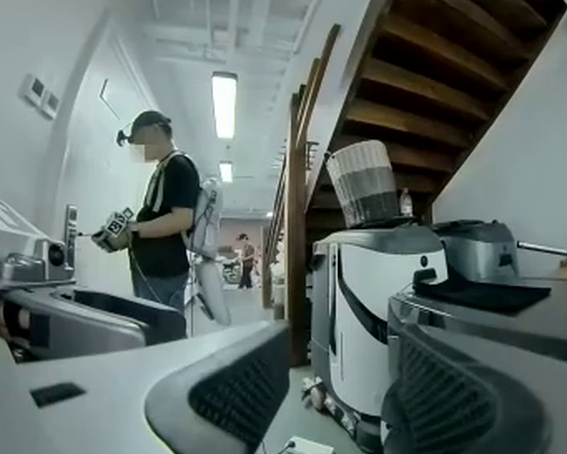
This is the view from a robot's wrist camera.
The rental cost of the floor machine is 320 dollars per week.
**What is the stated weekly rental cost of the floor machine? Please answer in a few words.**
320 dollars per week

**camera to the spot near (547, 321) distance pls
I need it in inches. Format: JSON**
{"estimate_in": 11.1}

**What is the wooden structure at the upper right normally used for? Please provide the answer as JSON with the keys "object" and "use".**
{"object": "staircase", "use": "walking up or down between floors"}

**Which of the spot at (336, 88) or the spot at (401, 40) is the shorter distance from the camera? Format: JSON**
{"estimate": "spot at (401, 40)"}

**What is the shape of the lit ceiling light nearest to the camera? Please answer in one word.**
Rectangular

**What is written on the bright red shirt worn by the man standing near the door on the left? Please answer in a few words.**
His shirt is black, not red.

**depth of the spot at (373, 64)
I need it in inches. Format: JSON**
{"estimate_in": 47.4}

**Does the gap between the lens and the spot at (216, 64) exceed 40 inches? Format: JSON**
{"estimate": true}

